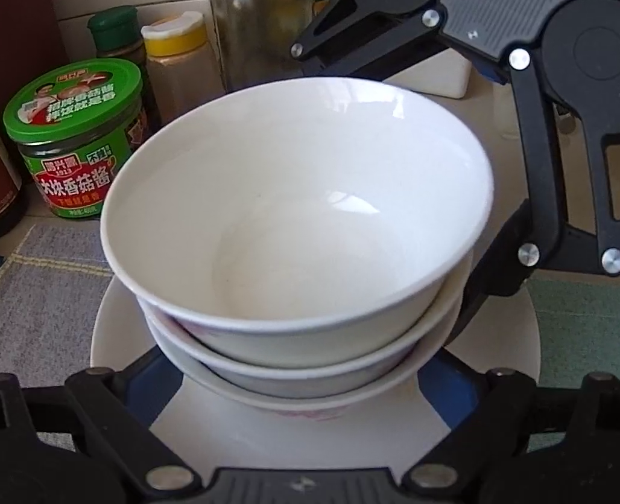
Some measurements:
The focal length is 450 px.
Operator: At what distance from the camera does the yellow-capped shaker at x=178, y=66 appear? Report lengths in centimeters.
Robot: about 29.6cm
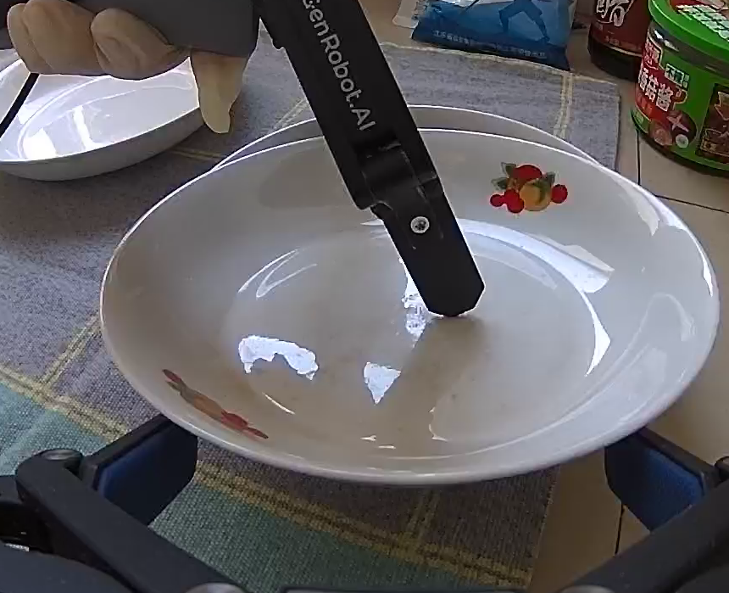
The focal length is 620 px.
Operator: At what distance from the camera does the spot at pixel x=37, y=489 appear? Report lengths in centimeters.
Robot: about 7.6cm
